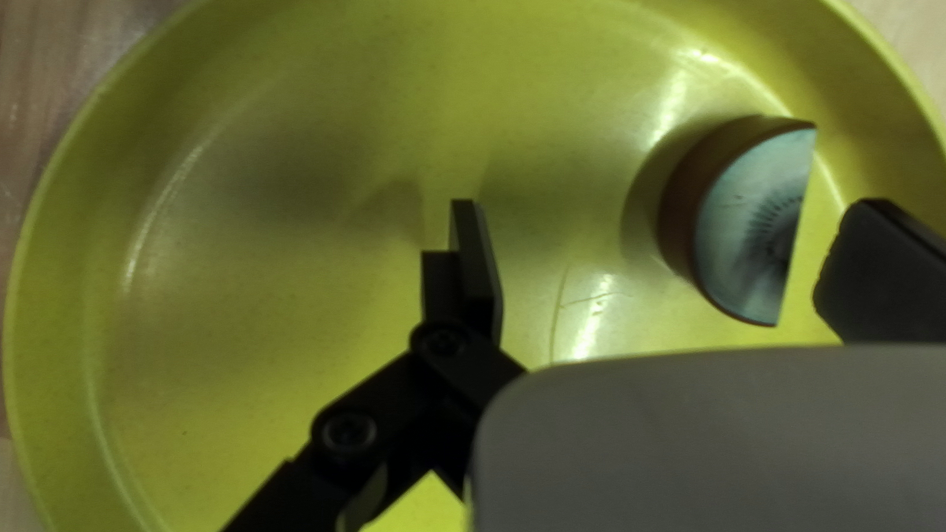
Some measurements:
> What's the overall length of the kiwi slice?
4.7 centimeters
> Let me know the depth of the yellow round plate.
15.5 centimeters
